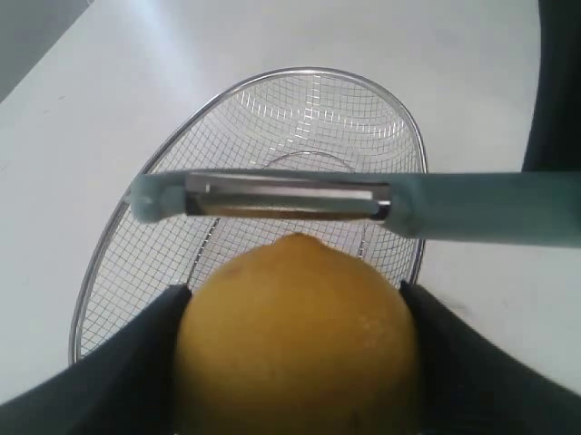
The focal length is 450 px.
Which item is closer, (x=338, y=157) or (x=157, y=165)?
(x=157, y=165)

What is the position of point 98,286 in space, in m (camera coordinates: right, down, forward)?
(-0.130, 0.061, 0.307)

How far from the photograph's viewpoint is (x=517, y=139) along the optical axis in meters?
0.379

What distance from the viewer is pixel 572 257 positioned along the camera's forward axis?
0.319m

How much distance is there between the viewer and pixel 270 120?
1.274 ft

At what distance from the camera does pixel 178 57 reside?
0.508 m

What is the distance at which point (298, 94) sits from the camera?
37.8cm

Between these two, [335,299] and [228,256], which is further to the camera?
[228,256]

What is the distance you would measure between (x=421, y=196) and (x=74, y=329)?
9.72 inches

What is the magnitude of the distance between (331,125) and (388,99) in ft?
0.185

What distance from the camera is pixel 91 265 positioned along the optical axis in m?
0.304

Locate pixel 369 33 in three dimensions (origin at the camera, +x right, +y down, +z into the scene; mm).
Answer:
(85, -174, 476)

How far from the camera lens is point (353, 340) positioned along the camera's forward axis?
0.083 meters

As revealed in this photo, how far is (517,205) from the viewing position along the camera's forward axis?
11.9 centimetres

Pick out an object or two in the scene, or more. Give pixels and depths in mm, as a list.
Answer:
- blade (286, 197): 124 mm

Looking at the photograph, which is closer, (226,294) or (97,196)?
(226,294)

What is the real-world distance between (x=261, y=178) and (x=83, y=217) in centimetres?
33.6

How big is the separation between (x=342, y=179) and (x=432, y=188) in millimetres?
25
